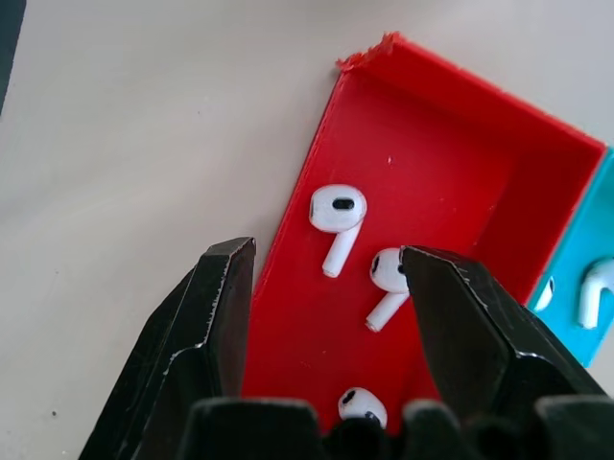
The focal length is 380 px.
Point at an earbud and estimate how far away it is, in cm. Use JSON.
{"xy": [338, 211], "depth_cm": 11.4}
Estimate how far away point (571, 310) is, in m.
0.144
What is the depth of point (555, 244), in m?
0.110
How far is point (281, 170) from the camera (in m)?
0.121
